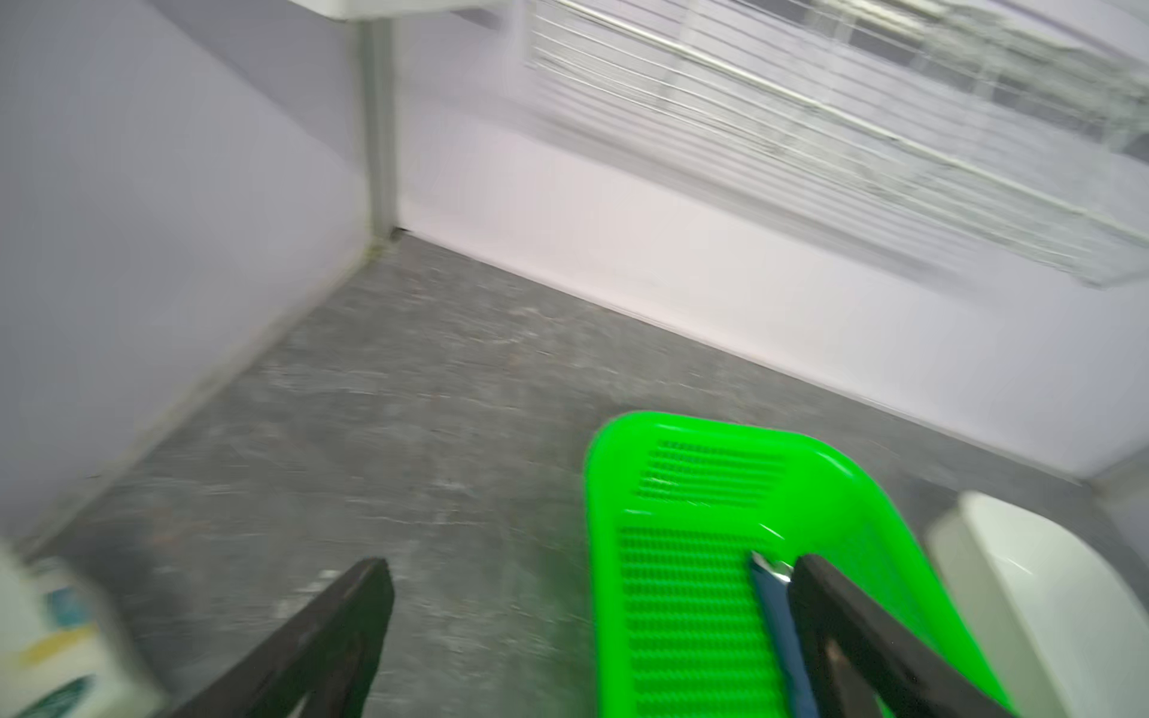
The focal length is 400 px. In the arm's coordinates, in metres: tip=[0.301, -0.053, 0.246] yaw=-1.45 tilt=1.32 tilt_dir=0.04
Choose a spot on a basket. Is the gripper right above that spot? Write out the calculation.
Basket: pixel (704, 492)
Spot straight below the gripper: below the picture
Error right in the picture ≈ 0.178 m
Error up in the picture ≈ 0.160 m
Picture right, in the arm's axes = (cos(yaw), sin(yaw)) = (cos(-1.45), sin(-1.45)) = (0.121, -0.993)
Picture up, in the arm's axes = (-sin(yaw), cos(yaw)) = (0.993, 0.121)
Move = error right × picture right + error up × picture up = 0.178 × (0.121, -0.993) + 0.160 × (0.993, 0.121) = (0.180, -0.157) m
Target = tip + move = (0.301, -0.053) + (0.180, -0.157) = (0.481, -0.210) m
Length of the move = √(0.180² + (-0.157)²) = 0.239 m
Lined up (within 0.02 m)? 0.239 ≥ 0.02, so no
